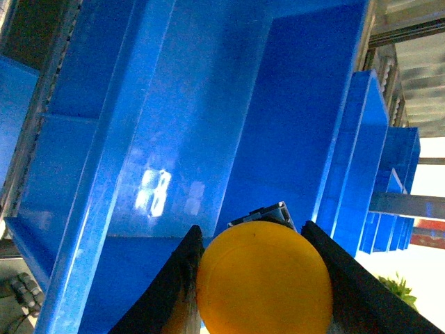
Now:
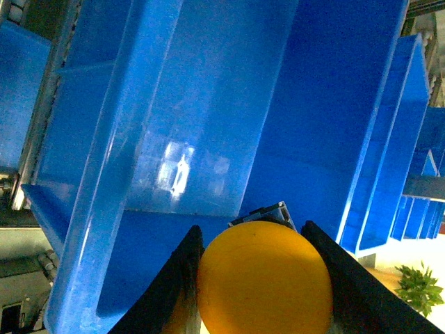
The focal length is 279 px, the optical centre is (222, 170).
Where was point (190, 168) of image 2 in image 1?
[167, 194]
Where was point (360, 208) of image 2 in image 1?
[326, 227]
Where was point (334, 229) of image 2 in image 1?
hidden
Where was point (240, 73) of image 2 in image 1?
[213, 105]
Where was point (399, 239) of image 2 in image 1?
[368, 252]
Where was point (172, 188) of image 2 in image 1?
[150, 213]
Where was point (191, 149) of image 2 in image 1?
[168, 176]
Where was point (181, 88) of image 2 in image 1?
[157, 121]
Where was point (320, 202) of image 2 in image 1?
hidden
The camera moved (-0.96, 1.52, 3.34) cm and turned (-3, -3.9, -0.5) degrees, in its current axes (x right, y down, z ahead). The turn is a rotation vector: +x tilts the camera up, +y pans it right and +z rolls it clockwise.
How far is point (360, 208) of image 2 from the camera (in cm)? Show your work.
In image 1: (326, 227)
Lens distortion: small
Corrected for the turn = (326, 227) rotated by (3, 3.9, 0.5) degrees = (347, 214)
Disparity in x = 347 − 360 = -13 px
Pixels from centre = 347 − 222 = 125 px
Depth = (focal length × move right − pixels from centre × move ahead) / disparity = (279 × (-0.96) − 125 × 3.34) / (-13) = (-267.84 − 417.5) / (-13) = -685.34 / (-13) = 52.7 cm
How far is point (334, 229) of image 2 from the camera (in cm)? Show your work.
In image 1: hidden, so can't triangulate
Depth ≈ 38.7 cm
